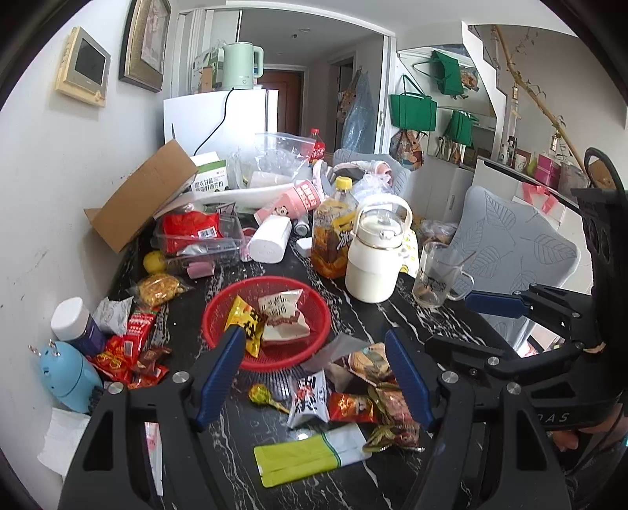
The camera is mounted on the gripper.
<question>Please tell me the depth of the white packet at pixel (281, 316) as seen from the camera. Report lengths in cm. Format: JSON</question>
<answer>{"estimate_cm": 33.0}</answer>
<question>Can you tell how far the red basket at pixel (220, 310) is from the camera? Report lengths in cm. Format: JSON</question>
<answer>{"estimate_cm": 34.6}</answer>
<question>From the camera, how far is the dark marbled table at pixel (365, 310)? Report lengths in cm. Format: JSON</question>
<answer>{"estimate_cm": 42.5}</answer>
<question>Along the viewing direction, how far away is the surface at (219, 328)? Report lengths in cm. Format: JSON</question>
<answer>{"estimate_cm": 32.6}</answer>
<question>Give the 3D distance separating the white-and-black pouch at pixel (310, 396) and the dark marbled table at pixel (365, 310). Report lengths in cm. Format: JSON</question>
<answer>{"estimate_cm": 21.3}</answer>
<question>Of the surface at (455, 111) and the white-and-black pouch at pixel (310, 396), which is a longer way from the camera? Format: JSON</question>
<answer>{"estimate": "surface at (455, 111)"}</answer>
